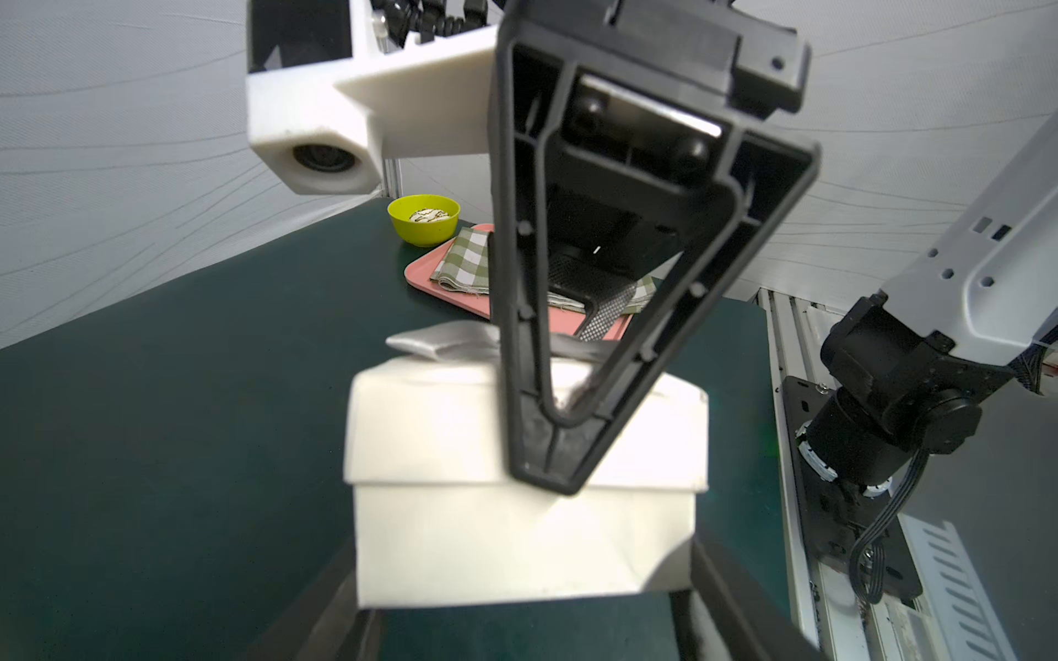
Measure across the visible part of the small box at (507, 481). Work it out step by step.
Real size ≈ 7.4 cm
Opposite edges: (346, 481), (706, 481)
Size in the image = 706 - 346 = 360 px
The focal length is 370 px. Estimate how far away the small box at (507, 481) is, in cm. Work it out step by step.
Distance = focal length × real size / size in the image = 370 × 7.4 / 360 = 7.6 cm
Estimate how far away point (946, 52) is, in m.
0.397
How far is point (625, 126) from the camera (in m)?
0.071
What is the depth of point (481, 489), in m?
0.074
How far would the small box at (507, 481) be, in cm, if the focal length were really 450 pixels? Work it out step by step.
Distance = focal length × real size / size in the image = 450 × 7.4 / 360 = 9.2 cm
